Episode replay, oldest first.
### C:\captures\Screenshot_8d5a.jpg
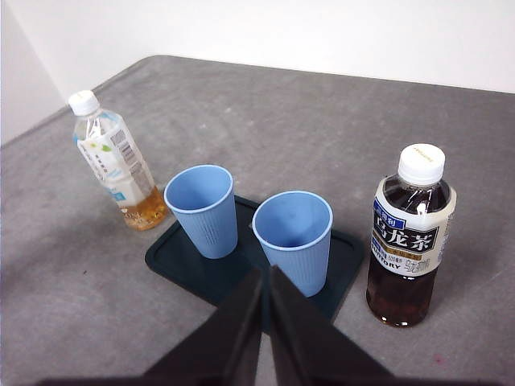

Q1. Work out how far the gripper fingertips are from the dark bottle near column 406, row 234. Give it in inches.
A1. 7.3 inches

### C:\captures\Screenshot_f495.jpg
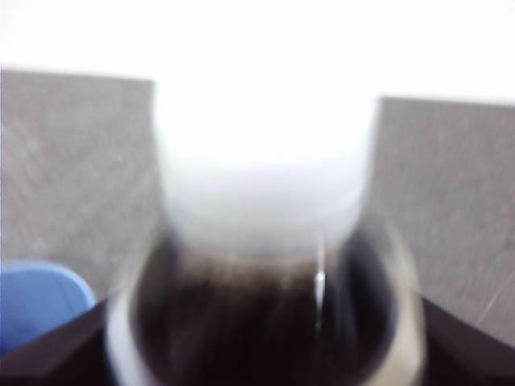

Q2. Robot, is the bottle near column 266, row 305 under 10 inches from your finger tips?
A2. yes

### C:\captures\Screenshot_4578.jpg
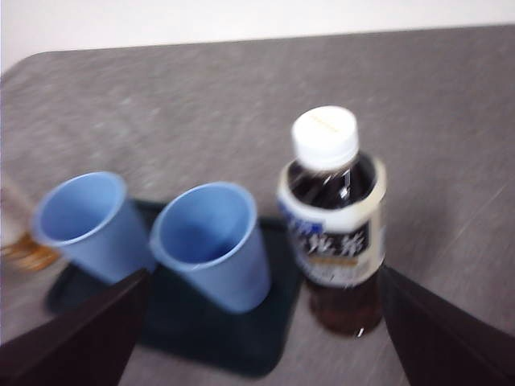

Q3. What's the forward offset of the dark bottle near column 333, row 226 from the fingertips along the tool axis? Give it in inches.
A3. 2.6 inches

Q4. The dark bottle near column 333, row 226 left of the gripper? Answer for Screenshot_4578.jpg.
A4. no

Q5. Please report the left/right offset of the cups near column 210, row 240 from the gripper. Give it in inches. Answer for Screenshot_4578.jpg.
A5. left 2.0 inches

